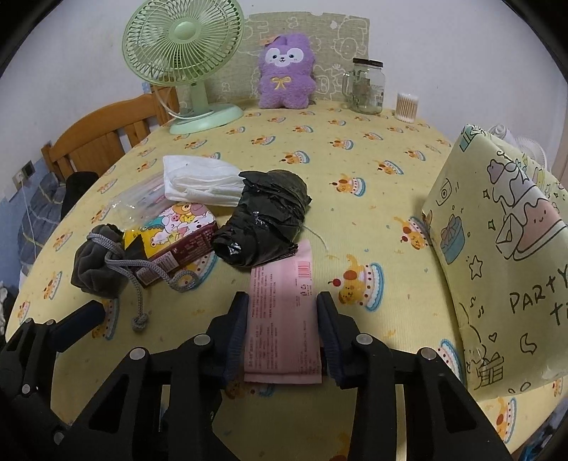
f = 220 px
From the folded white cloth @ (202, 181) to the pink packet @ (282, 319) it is 11.2 centimetres.
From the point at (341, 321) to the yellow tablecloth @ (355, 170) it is 19.3 centimetres.
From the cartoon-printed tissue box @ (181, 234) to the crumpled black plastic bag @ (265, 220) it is 6.0 centimetres.
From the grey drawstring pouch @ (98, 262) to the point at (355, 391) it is 19.1 centimetres.
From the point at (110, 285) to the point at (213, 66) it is 38.7 centimetres.
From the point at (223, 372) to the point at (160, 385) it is 2.9 centimetres.
